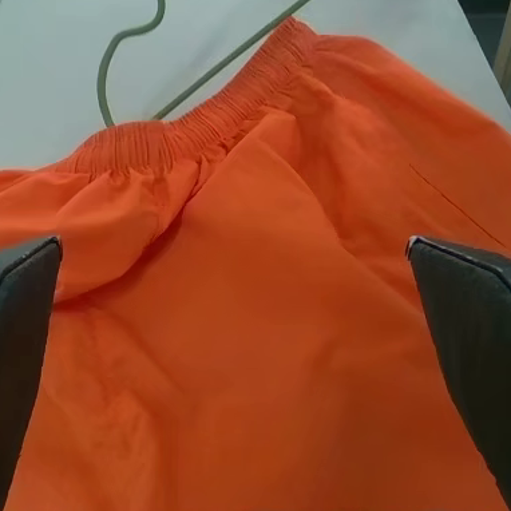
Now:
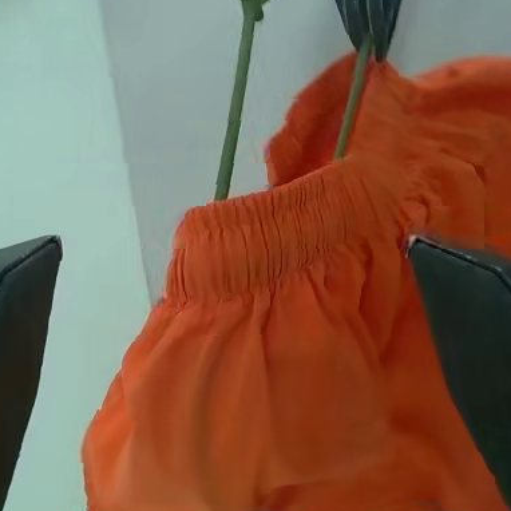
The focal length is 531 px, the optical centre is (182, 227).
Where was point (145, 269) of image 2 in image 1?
out of view
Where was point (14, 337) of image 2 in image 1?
on the gripper
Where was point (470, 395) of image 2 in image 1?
on the gripper
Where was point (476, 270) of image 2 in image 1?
on the gripper
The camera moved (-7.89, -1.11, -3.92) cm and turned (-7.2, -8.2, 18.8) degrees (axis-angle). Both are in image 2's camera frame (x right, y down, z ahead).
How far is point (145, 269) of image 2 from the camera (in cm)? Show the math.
In image 1: out of view, so can't triangulate
Depth ≈ 40.1 cm
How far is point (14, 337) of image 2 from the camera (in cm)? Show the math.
In image 1: it moves with the camera, so can't triangulate
Depth ≈ 7.7 cm
